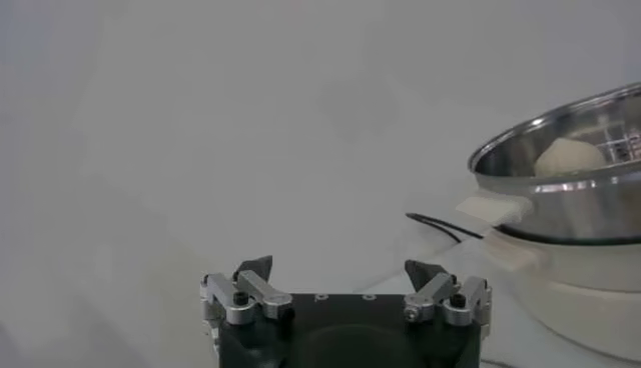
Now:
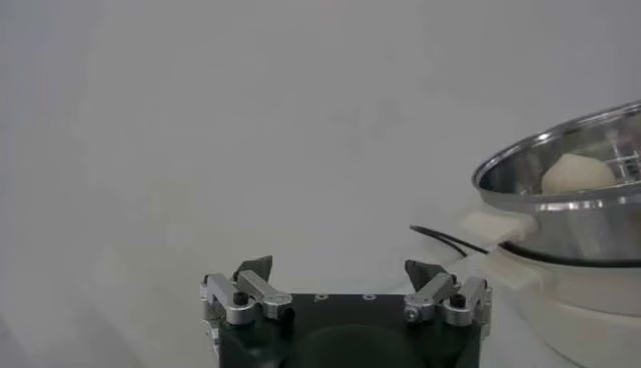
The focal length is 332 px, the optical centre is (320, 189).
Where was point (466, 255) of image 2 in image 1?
[461, 241]
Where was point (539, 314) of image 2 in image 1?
[534, 294]
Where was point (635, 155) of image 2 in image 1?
[625, 139]
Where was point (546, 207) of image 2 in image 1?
[541, 189]
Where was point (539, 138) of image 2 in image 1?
[532, 123]
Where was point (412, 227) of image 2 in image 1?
[407, 214]
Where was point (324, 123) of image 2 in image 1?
[319, 112]
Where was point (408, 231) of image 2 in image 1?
[403, 219]
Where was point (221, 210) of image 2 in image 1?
[218, 201]
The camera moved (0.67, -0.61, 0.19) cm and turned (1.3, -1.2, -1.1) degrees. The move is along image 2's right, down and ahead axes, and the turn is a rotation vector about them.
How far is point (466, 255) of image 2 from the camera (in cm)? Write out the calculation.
Match in image 1: (461, 241)
Lens distortion: small
Without the rotation = (461, 241) rotated by (-1.3, 1.2, 1.1) degrees = (469, 252)
Shift in x = 469 - 466 = 3 px, too small to triangulate
Estimated depth ≈ 71.9 cm
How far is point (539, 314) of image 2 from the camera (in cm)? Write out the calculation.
Match in image 1: (534, 294)
Lens distortion: small
Without the rotation = (534, 294) rotated by (-1.3, 1.2, 1.1) degrees = (543, 308)
Shift in y = 308 - 314 = -6 px, too small to triangulate
Estimated depth ≈ 37.6 cm
